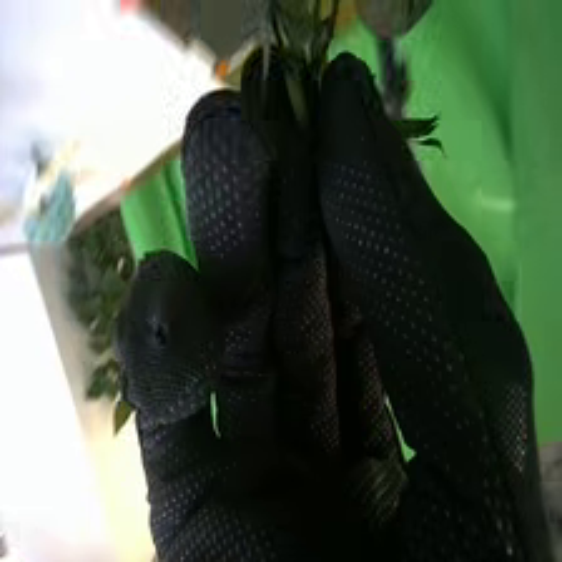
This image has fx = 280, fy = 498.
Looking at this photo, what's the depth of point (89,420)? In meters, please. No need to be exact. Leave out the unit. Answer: 2.8
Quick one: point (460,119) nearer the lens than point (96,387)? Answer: yes
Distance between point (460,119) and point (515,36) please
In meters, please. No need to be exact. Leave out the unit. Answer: 0.2
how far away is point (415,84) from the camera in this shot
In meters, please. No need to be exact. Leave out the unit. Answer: 1.1
